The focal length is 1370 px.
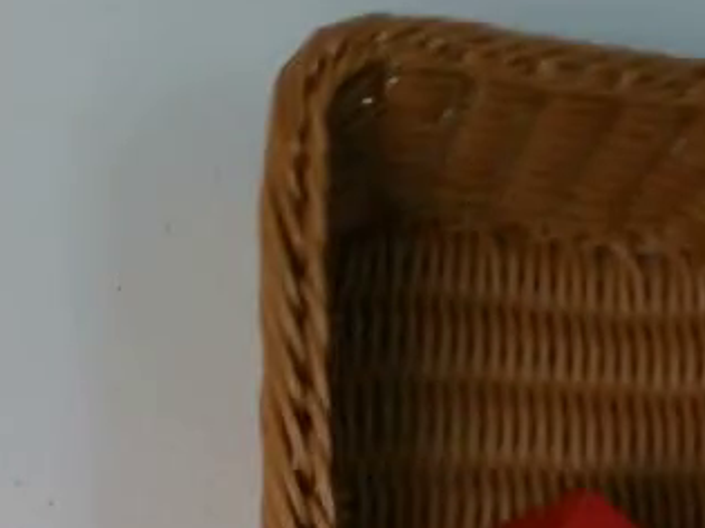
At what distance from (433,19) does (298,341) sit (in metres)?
0.102

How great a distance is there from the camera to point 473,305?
0.407 m

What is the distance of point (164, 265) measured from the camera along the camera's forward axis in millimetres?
388

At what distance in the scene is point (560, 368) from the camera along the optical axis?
0.410 metres

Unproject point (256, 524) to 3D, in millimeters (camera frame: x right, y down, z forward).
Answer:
(-26, 71, 371)

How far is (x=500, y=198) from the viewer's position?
405mm

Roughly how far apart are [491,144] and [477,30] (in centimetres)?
3.3

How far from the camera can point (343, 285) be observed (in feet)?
1.294

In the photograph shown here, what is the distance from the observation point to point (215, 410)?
37.9cm

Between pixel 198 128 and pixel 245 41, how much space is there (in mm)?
35

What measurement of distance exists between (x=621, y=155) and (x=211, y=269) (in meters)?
0.123

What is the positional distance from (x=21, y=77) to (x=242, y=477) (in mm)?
130

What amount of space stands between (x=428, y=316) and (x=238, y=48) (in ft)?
0.333

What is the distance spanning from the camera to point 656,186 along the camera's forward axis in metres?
0.416

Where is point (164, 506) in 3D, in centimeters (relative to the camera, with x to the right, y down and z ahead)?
(-5.0, 6.5, 36.5)

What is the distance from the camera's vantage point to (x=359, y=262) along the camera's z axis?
15.67 inches

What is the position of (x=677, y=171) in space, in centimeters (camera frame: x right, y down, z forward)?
(9.7, -2.8, 41.1)

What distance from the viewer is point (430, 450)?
386 mm
